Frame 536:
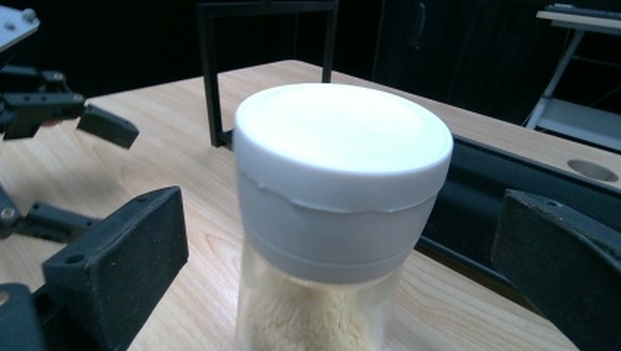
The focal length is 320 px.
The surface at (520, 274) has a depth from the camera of 8.2 cm.
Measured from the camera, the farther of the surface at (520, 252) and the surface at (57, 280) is the surface at (520, 252).
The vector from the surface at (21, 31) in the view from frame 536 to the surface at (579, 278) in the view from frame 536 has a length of 41.9 cm.
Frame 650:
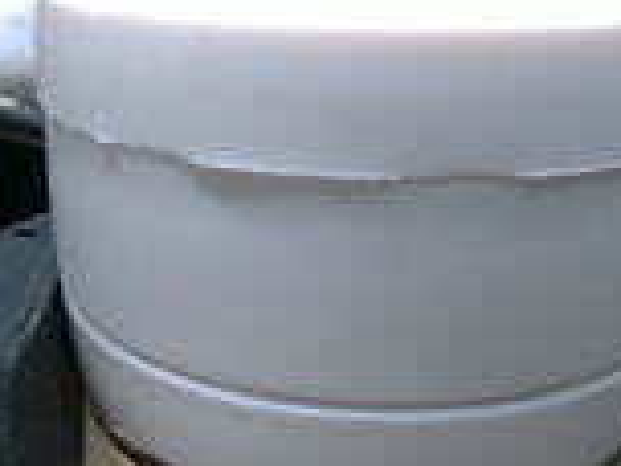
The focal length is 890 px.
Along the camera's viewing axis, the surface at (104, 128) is 6.3 cm out.
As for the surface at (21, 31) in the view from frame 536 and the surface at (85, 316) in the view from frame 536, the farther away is the surface at (21, 31) in the view from frame 536.
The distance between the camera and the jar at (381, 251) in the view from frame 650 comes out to 6.0 cm.
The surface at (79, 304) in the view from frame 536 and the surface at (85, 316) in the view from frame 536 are 0.3 cm apart.
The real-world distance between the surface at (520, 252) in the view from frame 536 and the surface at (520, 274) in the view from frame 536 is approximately 0.6 cm.
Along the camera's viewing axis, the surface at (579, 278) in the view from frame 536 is 6.6 cm out.
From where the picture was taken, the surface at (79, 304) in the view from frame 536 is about 5.7 cm away.
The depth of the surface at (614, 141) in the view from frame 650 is 6.1 cm.
